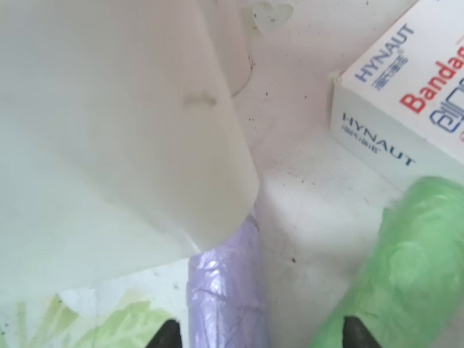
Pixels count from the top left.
(1) What's the spacing between the jaw tips and the green roll located at (421, 269)?
Solution: 6.2 centimeters.
